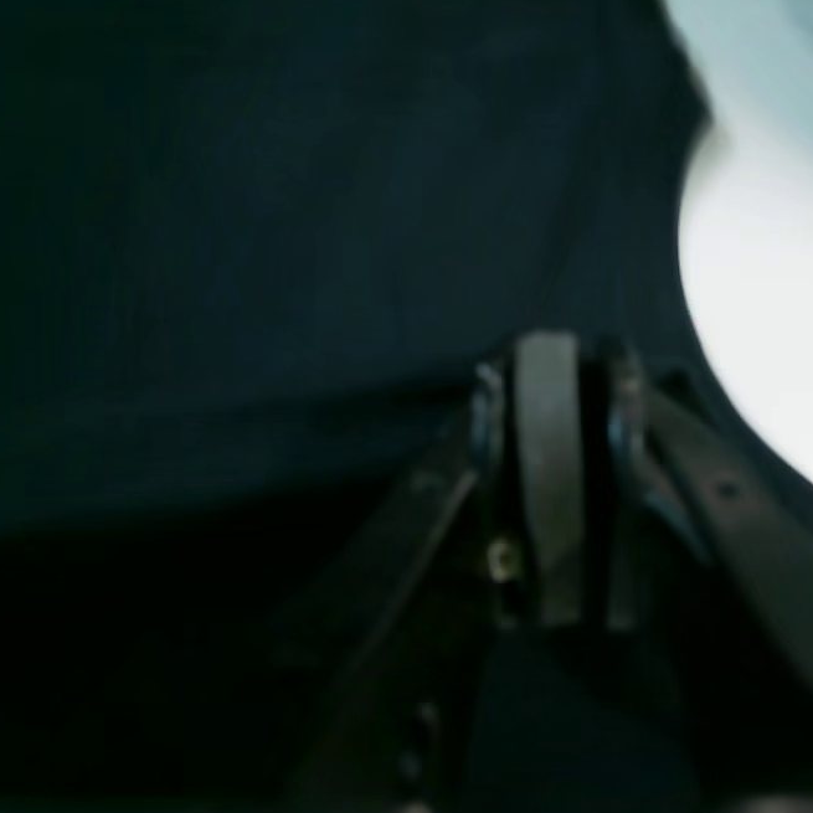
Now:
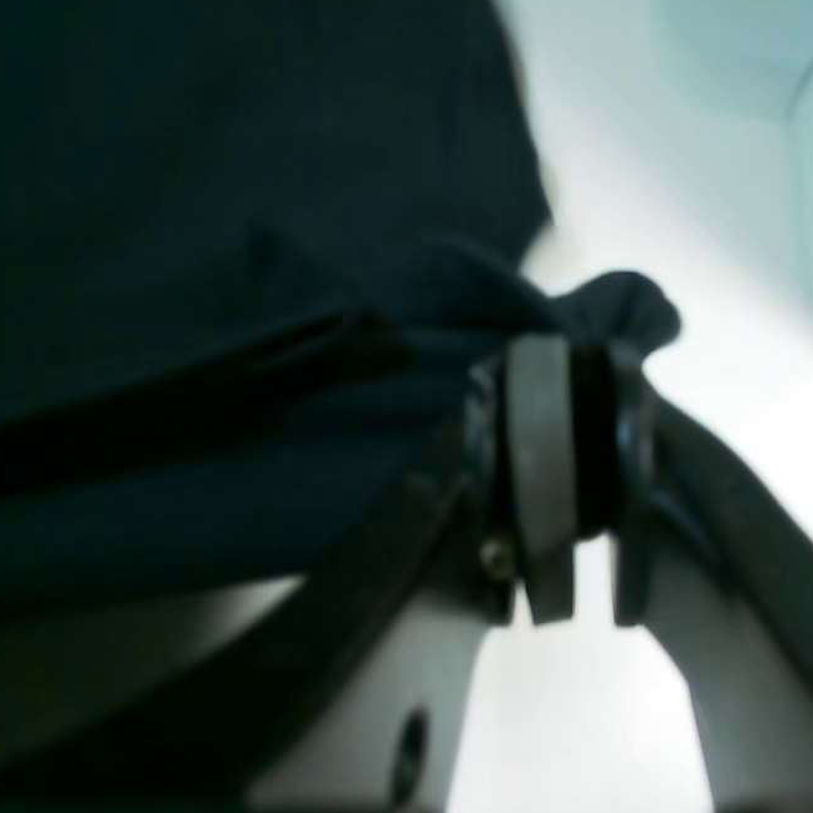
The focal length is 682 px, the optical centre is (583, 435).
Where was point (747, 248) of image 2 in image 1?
out of view
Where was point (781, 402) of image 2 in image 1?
out of view
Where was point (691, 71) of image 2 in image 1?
out of view
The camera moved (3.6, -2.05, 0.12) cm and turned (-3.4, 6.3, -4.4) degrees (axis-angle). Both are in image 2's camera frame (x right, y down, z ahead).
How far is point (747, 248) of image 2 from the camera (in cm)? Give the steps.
Match in image 1: out of view, so can't triangulate
Depth by eye ≈ 25.5 cm
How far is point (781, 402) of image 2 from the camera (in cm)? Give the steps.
Match in image 1: out of view, so can't triangulate
Depth by eye ≈ 24.7 cm
